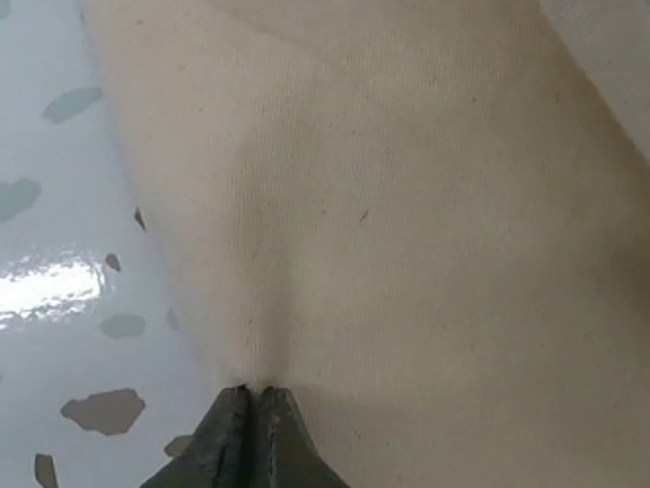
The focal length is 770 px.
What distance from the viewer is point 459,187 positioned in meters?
0.188

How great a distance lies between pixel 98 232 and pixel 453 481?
110 mm

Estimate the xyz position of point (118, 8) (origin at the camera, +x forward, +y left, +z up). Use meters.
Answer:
(0.200, 0.054, 0.061)

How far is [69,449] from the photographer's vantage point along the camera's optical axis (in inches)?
7.59

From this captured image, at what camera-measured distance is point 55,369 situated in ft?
0.638

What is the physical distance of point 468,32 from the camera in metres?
0.193

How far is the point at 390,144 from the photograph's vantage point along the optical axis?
0.619ft

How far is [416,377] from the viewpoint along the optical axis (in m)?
0.184

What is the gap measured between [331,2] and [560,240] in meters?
0.082

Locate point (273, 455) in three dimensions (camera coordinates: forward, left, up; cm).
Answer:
(10.6, 0.7, -3.0)

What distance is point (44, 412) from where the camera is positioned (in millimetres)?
193

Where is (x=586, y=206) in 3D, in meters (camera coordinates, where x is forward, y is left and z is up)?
(0.189, -0.064, 0.009)

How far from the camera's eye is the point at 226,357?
188mm

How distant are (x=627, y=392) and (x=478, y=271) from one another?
0.047 meters

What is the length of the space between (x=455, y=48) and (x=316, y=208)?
53mm

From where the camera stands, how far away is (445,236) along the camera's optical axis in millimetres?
187

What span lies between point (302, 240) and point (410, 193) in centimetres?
2.9

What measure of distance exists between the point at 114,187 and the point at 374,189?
0.069 metres
